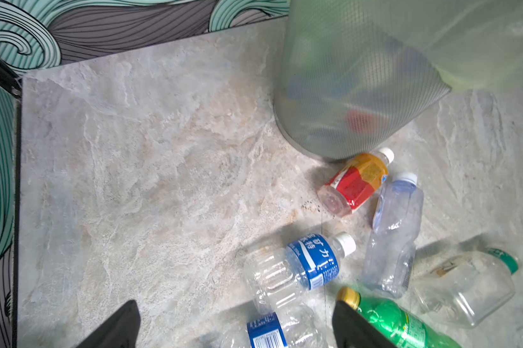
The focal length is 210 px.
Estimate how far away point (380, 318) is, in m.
0.279
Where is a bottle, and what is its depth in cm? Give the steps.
Position in the image: (397, 217)
Opposite edges: (382, 291), (407, 172)
Size in the image = √((407 - 382)² + (291 - 172)²) = 122 px
Physical size ≈ 18.4 cm
Depth = focal length · physical size / size in the image = 210 · 18.4 / 122 = 31.7 cm
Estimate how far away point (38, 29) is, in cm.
40.2
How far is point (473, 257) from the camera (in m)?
0.308
